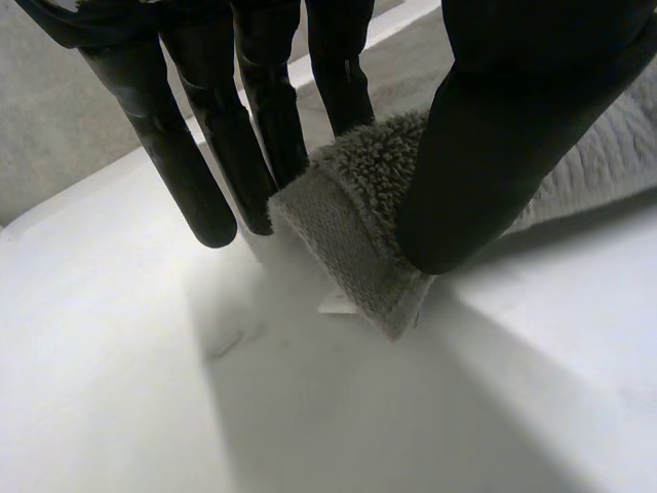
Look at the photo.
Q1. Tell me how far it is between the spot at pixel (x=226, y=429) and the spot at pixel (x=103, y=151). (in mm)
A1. 620 mm

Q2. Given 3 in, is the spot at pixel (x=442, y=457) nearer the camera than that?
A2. no

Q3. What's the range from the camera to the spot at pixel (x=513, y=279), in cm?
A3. 13.4 cm

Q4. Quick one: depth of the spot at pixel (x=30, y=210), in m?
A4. 0.600 m

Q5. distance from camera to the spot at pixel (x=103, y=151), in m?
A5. 0.621 m

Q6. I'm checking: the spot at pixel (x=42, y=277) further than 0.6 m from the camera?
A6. no

